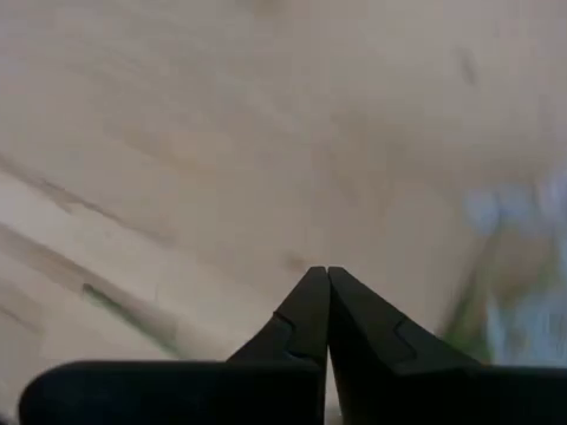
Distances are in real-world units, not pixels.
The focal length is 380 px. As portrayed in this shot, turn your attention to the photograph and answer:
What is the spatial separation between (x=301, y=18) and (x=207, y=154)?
8.7cm

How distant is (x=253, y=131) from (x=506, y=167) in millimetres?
128

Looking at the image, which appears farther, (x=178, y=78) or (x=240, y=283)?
(x=240, y=283)

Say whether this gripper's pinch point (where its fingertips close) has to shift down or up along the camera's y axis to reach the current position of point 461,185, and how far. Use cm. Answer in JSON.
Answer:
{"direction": "up", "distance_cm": 3.2}

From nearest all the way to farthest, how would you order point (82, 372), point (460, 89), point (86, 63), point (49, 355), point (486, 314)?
point (82, 372) → point (460, 89) → point (486, 314) → point (86, 63) → point (49, 355)

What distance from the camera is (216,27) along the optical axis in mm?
199

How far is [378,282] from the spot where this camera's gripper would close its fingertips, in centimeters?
11.0

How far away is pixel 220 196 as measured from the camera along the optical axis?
8.77 inches

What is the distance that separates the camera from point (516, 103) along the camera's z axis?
17.1 centimetres

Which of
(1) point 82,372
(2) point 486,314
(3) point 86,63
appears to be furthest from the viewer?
(3) point 86,63

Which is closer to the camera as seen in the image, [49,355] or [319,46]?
[319,46]

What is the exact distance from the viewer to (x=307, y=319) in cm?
7.2

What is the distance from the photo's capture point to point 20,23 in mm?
230

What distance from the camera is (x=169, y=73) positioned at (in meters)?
0.213

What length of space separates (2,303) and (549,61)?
382 millimetres

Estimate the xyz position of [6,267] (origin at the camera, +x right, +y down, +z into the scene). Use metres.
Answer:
(-0.204, 0.040, 0.284)

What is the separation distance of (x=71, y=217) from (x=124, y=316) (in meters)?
0.076

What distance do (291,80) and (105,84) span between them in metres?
0.112

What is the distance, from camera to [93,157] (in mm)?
240

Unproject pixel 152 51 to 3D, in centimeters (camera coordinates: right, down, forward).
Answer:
(-7.2, -8.9, 21.2)

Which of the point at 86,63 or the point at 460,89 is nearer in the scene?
the point at 460,89

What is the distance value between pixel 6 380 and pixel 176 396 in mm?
377

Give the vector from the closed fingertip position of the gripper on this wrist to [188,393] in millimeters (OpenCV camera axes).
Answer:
(-22, -3, -74)

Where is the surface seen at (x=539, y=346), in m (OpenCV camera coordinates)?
(0.134, 0.070, 0.194)

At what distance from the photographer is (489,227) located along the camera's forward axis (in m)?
0.186

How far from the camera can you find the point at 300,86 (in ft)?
0.641

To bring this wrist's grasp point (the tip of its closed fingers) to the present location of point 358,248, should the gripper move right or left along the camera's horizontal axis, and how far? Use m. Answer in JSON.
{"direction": "right", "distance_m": 0.027}
